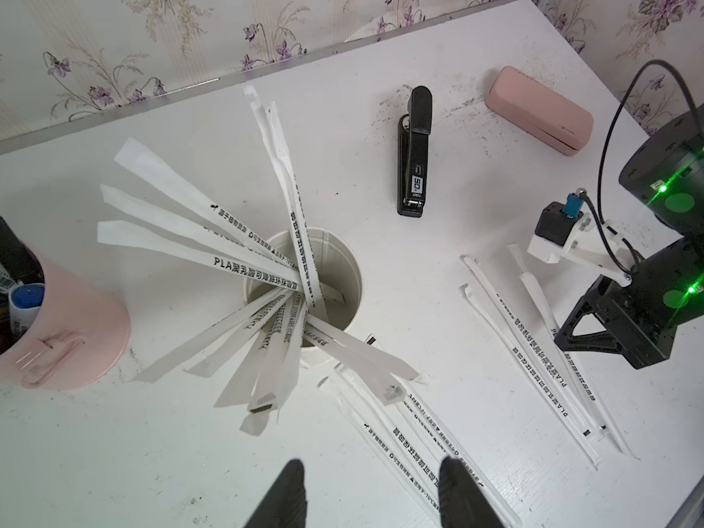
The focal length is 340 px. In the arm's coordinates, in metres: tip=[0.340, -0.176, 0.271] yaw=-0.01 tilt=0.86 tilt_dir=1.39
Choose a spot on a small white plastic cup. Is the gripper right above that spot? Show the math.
Small white plastic cup: pixel (345, 260)
Where the gripper would land: (329, 441)
Error right in the image ≈ 0.001 m
Error up in the image ≈ 0.139 m
Image right, in the arm's axes = (cos(yaw), sin(yaw)) = (cos(-0.01), sin(-0.01)) = (1.000, -0.010)
Image up, in the arm's axes = (-sin(yaw), cos(yaw)) = (0.010, 1.000)
Move = error right · image right + error up · image up = 0.001 · (1.000, -0.010) + 0.139 · (0.010, 1.000) = (0.002, 0.139) m
Goal = tip + move = (0.340, -0.176) + (0.002, 0.139) = (0.342, -0.037) m
Length of the move = √(0.002² + 0.139²) = 0.139 m
Lined up (within 0.02 m)? 0.139 ≥ 0.02, so no
